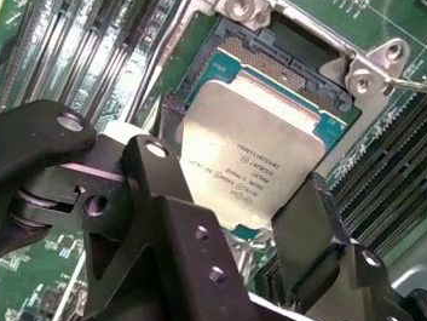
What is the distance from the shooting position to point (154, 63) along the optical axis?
155mm

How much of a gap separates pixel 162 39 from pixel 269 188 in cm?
5.7

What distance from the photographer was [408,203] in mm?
183

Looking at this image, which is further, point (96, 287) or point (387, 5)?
point (387, 5)

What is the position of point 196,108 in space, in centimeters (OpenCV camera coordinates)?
(-0.5, -1.5, 14.1)

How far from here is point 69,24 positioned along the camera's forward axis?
147 millimetres

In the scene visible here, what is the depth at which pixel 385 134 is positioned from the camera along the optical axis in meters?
0.170

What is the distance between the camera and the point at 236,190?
15.3 centimetres

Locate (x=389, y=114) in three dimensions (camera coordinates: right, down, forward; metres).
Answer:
(0.060, -0.015, 0.167)

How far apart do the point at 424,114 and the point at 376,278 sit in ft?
0.235

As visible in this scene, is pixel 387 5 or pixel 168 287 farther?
pixel 387 5

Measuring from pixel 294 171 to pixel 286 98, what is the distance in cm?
2.3

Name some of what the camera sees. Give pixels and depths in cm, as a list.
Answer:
- cpu (248, 141): 14.6 cm

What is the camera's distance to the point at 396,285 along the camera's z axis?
0.197 m

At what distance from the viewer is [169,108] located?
0.140m

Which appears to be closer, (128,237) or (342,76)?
(128,237)

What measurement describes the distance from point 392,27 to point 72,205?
0.366ft

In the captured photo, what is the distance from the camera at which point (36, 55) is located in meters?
0.151
